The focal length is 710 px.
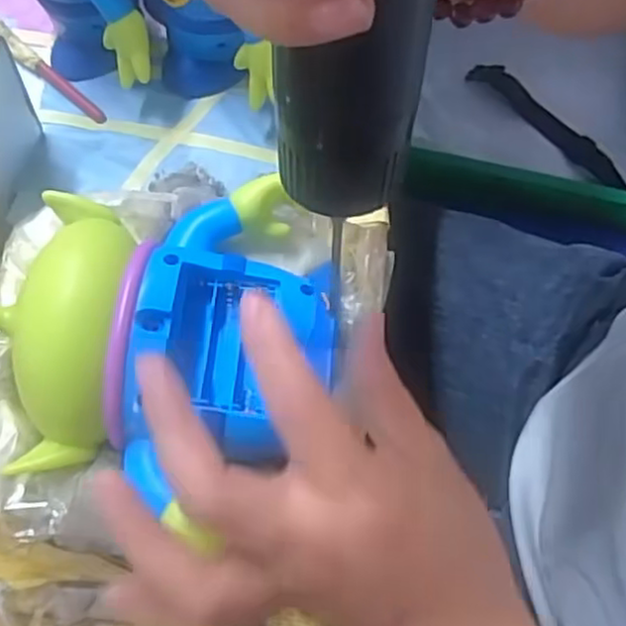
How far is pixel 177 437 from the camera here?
0.205 m

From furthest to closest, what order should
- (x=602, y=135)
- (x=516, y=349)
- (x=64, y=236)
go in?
(x=602, y=135), (x=516, y=349), (x=64, y=236)

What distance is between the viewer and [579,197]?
75.7 centimetres

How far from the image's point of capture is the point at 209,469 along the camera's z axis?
202 millimetres

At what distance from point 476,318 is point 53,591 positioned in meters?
0.294

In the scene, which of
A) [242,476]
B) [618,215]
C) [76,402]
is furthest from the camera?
[618,215]

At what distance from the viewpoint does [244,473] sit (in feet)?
0.671

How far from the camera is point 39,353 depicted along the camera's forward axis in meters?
0.255

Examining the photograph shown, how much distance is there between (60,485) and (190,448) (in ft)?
0.280

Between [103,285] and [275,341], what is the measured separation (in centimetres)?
8.7

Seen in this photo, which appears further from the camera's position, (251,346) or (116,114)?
(116,114)

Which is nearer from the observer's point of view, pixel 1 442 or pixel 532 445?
pixel 1 442

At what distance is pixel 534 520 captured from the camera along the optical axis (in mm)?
385

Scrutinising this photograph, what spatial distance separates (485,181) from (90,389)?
582 mm

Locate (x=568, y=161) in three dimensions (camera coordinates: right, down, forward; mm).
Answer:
(297, -178, 838)

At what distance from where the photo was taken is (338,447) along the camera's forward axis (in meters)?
0.210

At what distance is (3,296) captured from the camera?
291 mm

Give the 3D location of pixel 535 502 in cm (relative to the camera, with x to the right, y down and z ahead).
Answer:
(11.5, 9.7, 38.6)

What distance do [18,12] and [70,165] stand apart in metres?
0.126

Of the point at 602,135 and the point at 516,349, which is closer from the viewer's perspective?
the point at 516,349

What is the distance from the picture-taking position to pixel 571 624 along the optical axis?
34.6 cm

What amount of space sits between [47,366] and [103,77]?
0.209 m

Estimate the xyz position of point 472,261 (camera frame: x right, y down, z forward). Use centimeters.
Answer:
(10.5, -3.5, 47.7)
